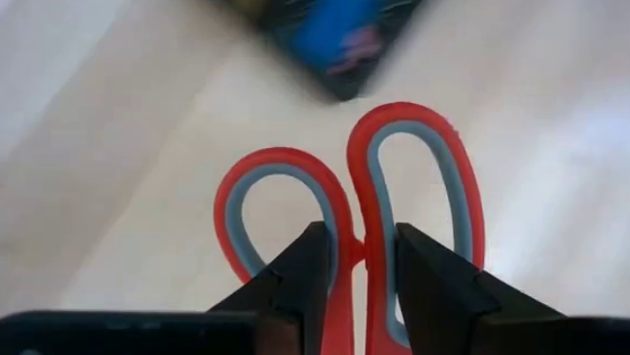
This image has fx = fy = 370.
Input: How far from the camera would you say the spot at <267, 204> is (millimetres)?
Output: 192 millimetres, roughly.
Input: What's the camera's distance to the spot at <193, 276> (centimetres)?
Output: 18.4 centimetres from the camera.
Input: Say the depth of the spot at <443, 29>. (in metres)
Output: Its depth is about 0.213 metres.
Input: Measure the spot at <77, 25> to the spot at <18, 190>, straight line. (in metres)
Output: ~0.076 metres
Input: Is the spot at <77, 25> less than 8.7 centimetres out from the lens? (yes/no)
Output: no
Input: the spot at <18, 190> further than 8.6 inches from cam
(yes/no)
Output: no
